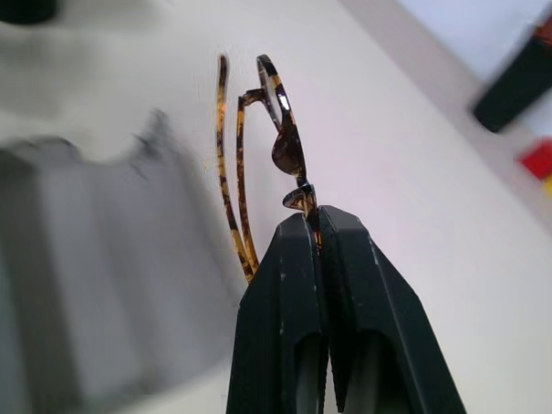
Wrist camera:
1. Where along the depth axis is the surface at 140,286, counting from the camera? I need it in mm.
~205 millimeters
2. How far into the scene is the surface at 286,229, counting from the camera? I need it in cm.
~8.2 centimeters
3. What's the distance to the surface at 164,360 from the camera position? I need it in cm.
~18.6 centimeters
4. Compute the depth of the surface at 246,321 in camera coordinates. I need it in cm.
~6.3 centimeters
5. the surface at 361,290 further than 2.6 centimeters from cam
yes
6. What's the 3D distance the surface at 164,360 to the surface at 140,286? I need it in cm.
~4.4 centimeters
